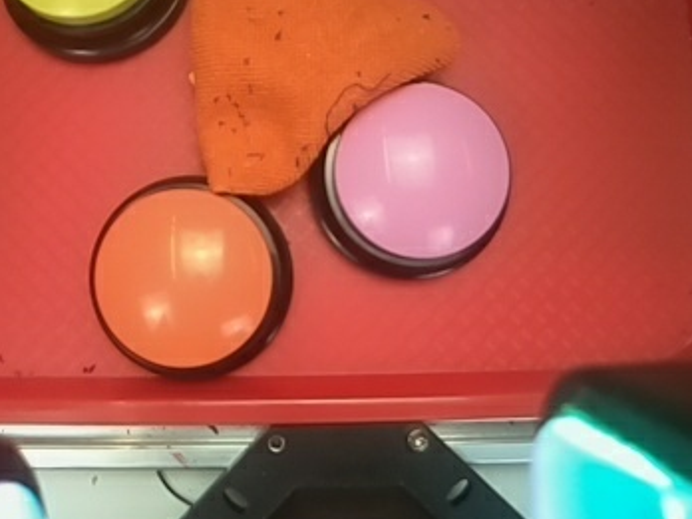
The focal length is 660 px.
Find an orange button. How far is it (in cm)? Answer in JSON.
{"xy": [187, 277], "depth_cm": 27.0}
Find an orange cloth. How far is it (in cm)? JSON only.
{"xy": [287, 62], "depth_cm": 26.9}
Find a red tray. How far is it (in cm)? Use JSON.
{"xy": [605, 12], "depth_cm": 31.5}
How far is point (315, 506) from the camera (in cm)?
26.0
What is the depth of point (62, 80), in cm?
31.1
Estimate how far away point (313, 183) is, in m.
0.289
